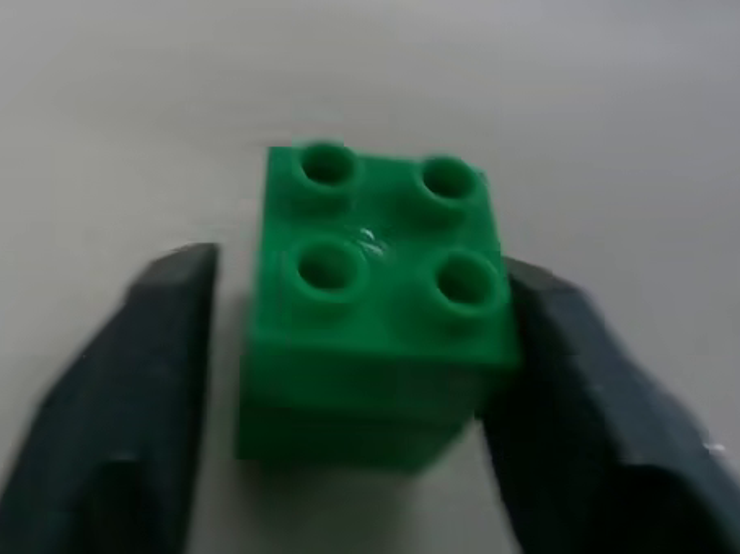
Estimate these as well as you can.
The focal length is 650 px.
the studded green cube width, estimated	0.032 m
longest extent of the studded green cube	0.045 m
